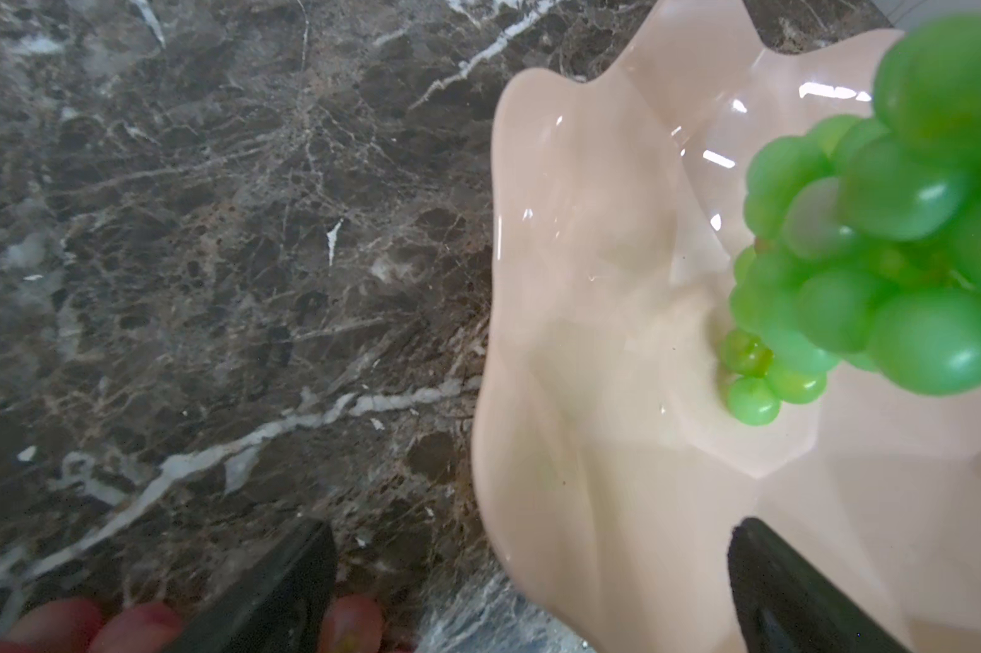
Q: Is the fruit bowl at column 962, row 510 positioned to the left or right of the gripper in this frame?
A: right
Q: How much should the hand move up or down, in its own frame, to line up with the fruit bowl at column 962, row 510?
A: 1.9 in down
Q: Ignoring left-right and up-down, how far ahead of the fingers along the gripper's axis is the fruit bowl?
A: 1.8 in
